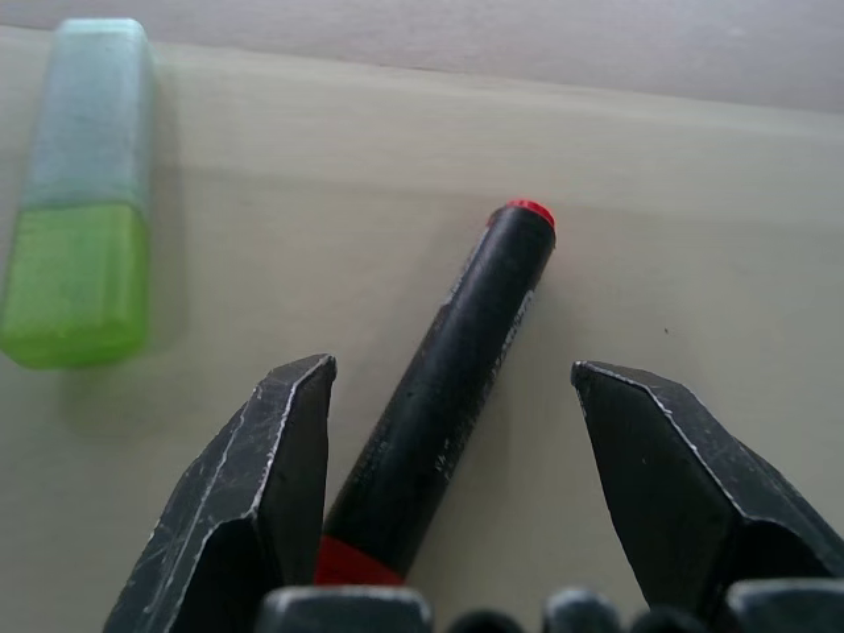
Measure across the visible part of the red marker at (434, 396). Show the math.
Real size: about 1.8 cm
Endpoints: (400, 381), (477, 416)
Apparent size = sqrt((477 - 400)^2 + (416 - 381)^2) = 85 px
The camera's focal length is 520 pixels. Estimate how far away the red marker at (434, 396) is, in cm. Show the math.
Distance = focal length * real size / apparent size = 520 * 1.8 / 85 = 11.0 cm
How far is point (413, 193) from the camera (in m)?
0.149
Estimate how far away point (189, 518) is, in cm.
5.9
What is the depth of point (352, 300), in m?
0.129
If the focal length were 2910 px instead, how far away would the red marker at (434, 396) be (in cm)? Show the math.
Distance = focal length * real size / apparent size = 2910 * 1.8 / 85 = 61.6 cm
